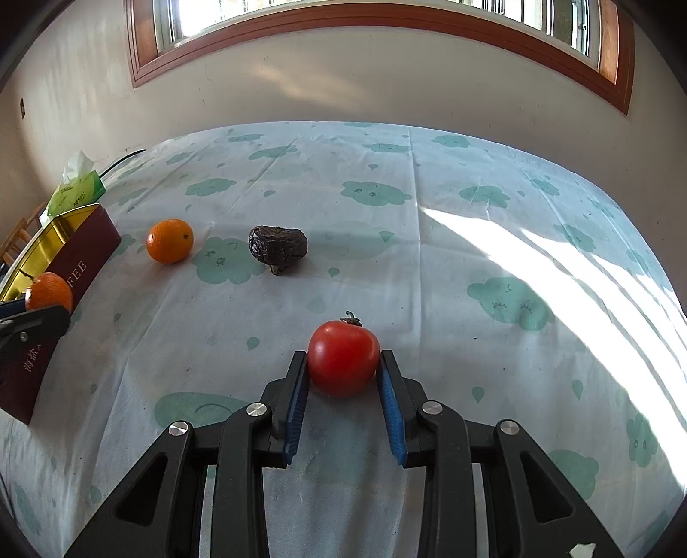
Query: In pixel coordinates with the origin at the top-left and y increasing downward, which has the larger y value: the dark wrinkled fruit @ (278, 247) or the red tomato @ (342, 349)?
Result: the red tomato
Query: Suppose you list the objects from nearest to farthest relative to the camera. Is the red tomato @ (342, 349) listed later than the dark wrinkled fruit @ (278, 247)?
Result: no
